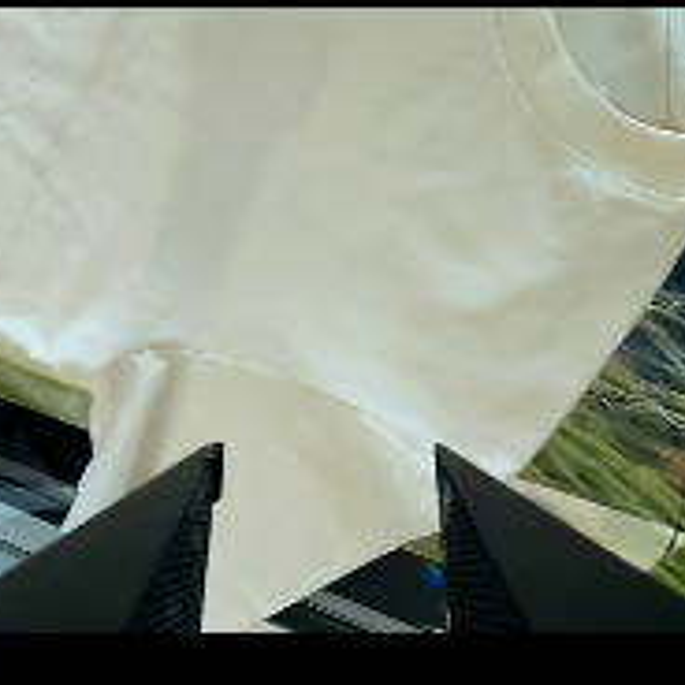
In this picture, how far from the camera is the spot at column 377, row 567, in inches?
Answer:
17
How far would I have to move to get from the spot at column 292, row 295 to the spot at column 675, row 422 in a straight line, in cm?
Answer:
18
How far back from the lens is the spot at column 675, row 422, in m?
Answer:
0.37
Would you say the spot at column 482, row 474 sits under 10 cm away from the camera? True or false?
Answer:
false
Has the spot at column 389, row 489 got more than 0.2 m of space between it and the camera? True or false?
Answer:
true
